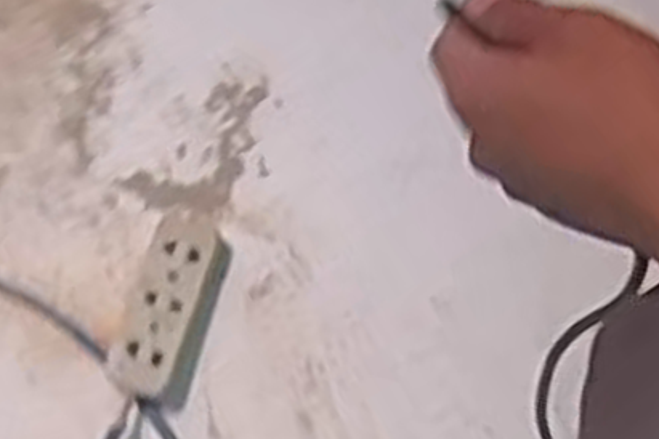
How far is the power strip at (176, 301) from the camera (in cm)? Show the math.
Opposite edges: (202, 217), (138, 401)
Real span ≈ 12.4 cm
Span in the image = √((202 − 138)² + (401 − 217)²) = 195 px
Focal length ≈ 1280 px
Distance = focal length × real span ÷ span in the image = 1280 × 12.4 ÷ 195 = 81.4 cm
